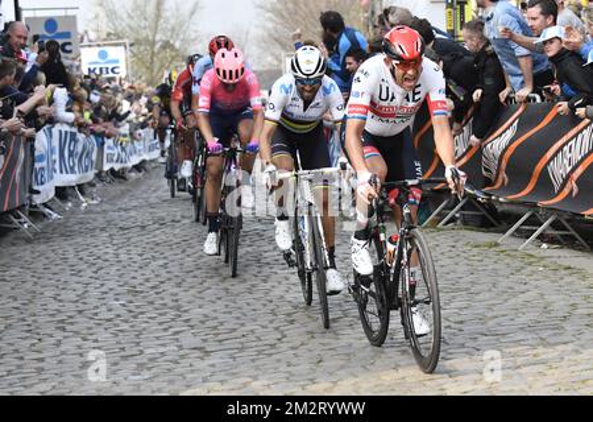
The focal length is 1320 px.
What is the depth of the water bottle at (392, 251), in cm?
765.2
